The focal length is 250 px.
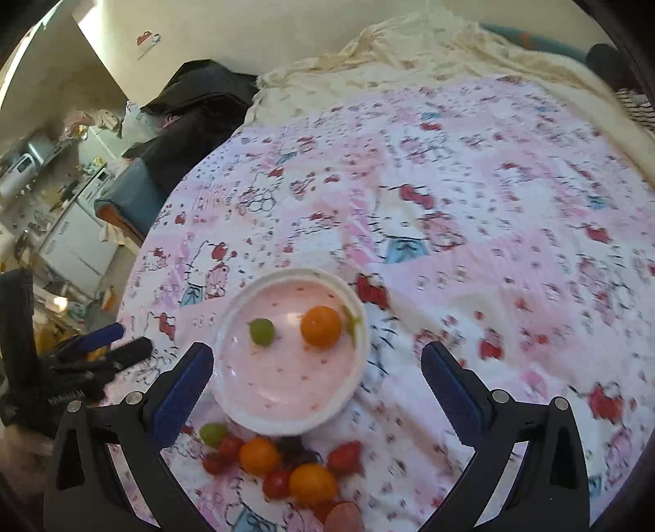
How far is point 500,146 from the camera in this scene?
30.3 centimetres

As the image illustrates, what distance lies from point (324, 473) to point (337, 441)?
0.130 feet

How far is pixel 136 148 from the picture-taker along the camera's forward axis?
1.888 feet

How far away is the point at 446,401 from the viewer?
76mm

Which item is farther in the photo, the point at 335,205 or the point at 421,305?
the point at 335,205

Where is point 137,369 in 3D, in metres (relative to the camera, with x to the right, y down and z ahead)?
(-0.310, 0.168, 0.330)

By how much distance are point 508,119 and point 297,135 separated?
52.1 cm

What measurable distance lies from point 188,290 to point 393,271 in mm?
309

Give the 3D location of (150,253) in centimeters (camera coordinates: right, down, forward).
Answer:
(-34.0, -3.8, 43.2)

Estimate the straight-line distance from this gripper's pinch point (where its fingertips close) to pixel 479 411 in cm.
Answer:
8.8

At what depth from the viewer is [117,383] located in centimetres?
31.9

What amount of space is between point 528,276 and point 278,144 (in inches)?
24.17

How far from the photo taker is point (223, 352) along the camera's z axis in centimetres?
29.0

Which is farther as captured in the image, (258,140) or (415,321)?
(258,140)

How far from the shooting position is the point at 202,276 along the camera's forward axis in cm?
37.7

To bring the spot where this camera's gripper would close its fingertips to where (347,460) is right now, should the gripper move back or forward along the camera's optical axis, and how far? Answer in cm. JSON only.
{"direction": "forward", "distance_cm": 4.2}

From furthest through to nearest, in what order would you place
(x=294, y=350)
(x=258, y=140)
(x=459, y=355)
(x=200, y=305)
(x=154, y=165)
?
(x=258, y=140) → (x=154, y=165) → (x=200, y=305) → (x=294, y=350) → (x=459, y=355)

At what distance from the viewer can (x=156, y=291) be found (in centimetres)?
38.2

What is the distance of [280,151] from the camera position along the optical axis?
55.7cm

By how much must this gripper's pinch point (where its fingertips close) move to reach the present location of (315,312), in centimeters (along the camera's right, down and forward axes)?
(-0.3, 0.6, 12.9)

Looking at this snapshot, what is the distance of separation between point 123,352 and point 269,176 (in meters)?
0.437

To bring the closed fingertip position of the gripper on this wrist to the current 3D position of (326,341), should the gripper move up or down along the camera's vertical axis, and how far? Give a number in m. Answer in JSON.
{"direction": "down", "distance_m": 0.034}

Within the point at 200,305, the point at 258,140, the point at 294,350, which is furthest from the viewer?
the point at 258,140

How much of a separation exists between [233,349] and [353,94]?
0.804 meters

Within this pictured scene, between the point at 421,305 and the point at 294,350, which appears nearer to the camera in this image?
the point at 421,305

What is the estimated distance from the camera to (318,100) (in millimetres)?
749

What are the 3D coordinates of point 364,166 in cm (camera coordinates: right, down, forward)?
(7.9, -17.7, 39.3)
